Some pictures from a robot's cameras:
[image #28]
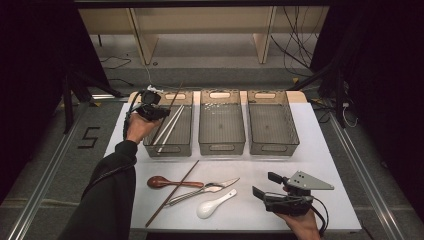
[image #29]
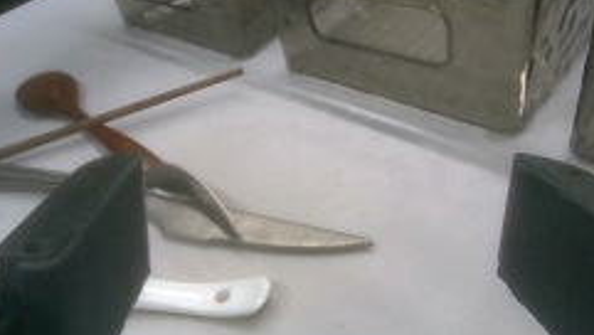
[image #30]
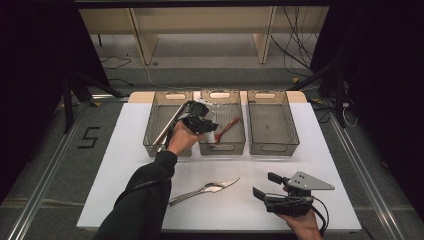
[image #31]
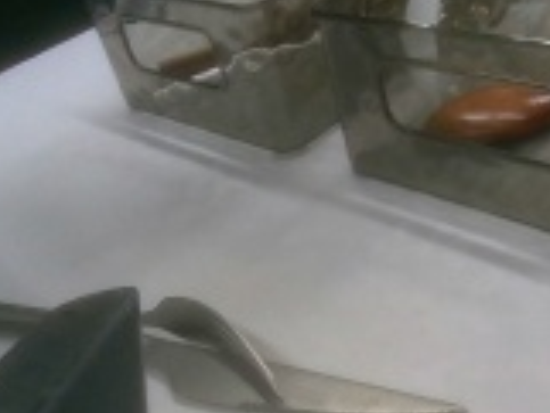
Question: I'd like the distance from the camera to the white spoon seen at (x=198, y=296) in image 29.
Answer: I'd say 21.6 centimetres.

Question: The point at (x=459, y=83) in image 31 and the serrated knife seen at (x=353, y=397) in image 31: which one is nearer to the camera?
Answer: I'd say the serrated knife seen at (x=353, y=397) in image 31.

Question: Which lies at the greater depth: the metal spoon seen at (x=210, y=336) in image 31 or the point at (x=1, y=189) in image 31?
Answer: The point at (x=1, y=189) in image 31 is deeper.

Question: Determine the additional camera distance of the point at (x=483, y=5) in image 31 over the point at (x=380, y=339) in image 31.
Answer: Approximately 14.5 centimetres.

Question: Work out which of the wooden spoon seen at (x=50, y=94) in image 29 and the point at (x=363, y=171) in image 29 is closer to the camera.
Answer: That would be the point at (x=363, y=171) in image 29.

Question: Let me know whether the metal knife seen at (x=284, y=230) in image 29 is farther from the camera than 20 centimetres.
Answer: Yes

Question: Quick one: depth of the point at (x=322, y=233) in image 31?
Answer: 31.1 centimetres.

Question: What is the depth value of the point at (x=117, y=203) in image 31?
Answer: About 37.5 centimetres from the camera.

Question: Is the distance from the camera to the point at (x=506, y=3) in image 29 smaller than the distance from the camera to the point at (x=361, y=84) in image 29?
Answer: Yes

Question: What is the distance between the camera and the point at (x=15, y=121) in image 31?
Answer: That's 49.1 centimetres.

